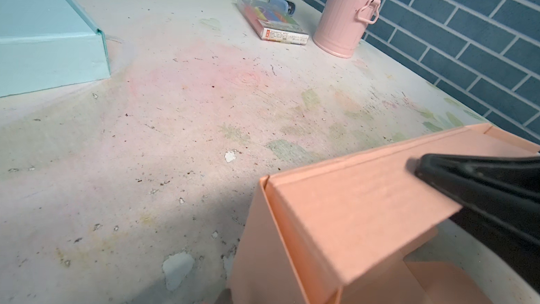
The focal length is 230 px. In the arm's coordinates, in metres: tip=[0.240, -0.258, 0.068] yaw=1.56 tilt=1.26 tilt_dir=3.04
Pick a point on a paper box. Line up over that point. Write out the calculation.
Paper box: pixel (359, 216)
Going straight down, the gripper lands at: (267, 297)
Error right in the image ≈ 0.018 m
Error up in the image ≈ 0.011 m
Image right, in the arm's axes = (cos(yaw), sin(yaw)) = (cos(1.56), sin(1.56)) = (0.011, 1.000)
Image up, in the arm's axes = (-sin(yaw), cos(yaw)) = (-1.000, 0.011)
Move = error right · image right + error up · image up = 0.018 · (0.011, 1.000) + 0.011 · (-1.000, 0.011) = (-0.011, 0.018) m
Goal = tip + move = (0.240, -0.258) + (-0.011, 0.018) = (0.229, -0.240) m
Length of the move = √((-0.011)² + 0.018²) = 0.021 m
Lined up already (within 0.02 m)? 0.021 ≥ 0.02, so no
